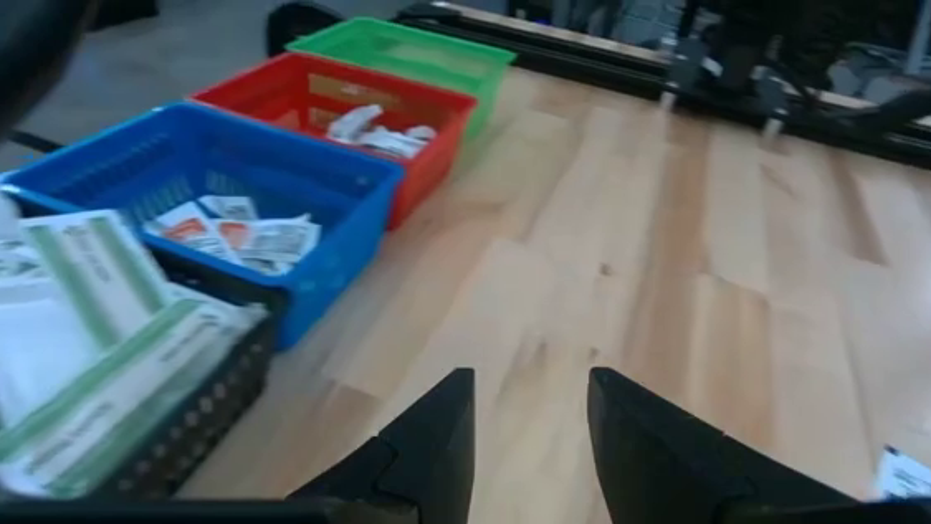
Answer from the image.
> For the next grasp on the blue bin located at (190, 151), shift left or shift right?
The answer is left.
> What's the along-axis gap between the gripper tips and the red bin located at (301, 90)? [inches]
Something like 13.3 in.
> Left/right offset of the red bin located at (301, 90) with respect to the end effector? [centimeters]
Looks like 15.1 cm to the left.
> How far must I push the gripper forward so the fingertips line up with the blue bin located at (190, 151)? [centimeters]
About 23.6 cm along the axis.
